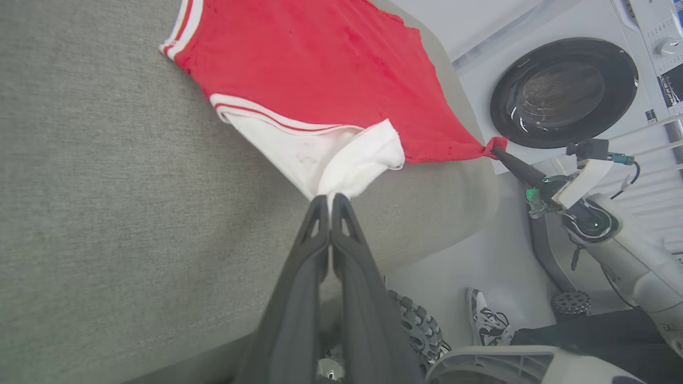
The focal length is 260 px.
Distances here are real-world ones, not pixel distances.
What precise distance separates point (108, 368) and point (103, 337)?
1.8 cm

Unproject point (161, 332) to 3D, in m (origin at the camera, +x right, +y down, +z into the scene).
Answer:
(-0.110, 0.092, 0.157)

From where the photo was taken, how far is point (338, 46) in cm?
32.5

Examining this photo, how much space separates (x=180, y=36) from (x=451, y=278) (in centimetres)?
115.6

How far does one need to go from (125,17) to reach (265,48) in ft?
0.348

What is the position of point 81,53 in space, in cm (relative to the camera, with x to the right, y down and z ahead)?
(-16.5, -8.4, 15.7)

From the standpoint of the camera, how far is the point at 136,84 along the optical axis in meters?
0.174

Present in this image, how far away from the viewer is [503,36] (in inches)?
41.50

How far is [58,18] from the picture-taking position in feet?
0.501

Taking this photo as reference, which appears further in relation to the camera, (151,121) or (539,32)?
(539,32)

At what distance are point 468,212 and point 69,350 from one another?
513 millimetres

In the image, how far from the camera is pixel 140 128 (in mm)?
169

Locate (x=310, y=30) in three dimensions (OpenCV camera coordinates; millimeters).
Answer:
(-34, -176, 296)

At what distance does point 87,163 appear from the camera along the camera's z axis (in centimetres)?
14.7

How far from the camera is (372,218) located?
296 mm

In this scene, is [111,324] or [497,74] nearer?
[111,324]

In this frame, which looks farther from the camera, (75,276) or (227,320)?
(227,320)

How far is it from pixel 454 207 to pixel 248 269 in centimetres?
36.0

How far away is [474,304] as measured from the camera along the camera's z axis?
102.3 centimetres

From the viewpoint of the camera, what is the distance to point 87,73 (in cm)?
15.6

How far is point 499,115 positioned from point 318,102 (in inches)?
50.48

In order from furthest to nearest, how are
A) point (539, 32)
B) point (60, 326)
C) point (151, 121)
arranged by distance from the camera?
point (539, 32) > point (151, 121) > point (60, 326)

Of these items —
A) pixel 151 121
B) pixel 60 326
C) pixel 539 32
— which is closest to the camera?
pixel 60 326
